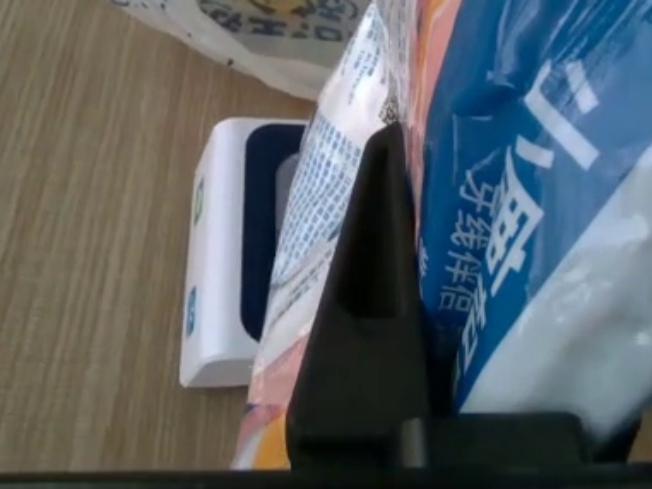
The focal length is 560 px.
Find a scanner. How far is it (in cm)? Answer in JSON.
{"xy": [226, 276], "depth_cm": 18.8}
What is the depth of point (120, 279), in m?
0.229
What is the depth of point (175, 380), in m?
0.219
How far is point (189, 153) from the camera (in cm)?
26.7
